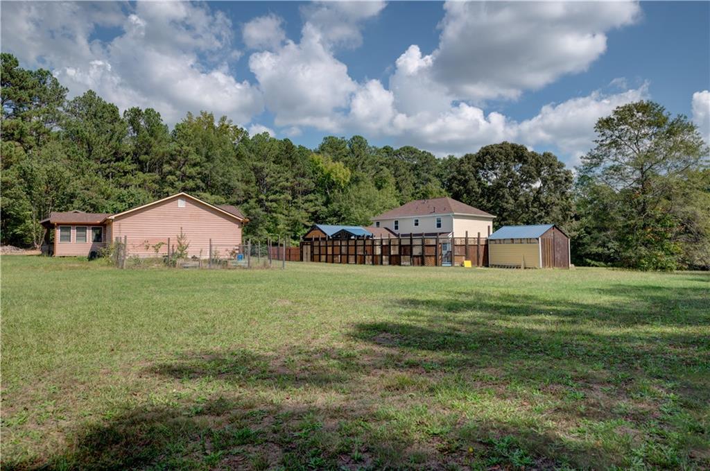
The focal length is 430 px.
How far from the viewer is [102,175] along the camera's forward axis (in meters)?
45.8

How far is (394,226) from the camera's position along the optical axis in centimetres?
4516

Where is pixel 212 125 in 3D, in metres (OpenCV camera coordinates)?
(-20.84, -16.03, 63.41)

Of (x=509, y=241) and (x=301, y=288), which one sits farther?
(x=509, y=241)

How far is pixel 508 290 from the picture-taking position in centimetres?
1293

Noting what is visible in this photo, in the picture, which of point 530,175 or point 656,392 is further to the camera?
point 530,175

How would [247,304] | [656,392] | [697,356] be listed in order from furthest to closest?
[247,304]
[697,356]
[656,392]

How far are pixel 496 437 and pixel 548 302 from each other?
26.5ft

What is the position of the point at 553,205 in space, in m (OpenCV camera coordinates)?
(22.46, -3.37, 49.00)

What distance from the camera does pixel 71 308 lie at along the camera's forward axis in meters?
8.85

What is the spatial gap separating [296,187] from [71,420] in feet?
168

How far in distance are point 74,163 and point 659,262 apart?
165ft

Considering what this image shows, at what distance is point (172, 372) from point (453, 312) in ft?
18.9

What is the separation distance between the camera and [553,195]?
50.2 m

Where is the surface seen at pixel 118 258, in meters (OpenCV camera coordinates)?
(-11.87, 1.15, 21.73)

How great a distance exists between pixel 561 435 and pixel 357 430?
155cm

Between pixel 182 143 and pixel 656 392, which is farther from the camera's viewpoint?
pixel 182 143

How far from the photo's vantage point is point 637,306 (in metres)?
10.2

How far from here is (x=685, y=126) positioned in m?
29.5

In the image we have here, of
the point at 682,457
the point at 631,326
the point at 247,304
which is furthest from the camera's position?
the point at 247,304

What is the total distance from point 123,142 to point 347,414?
53.7 m

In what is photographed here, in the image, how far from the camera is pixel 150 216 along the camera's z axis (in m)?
27.5

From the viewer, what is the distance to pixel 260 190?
5109 cm
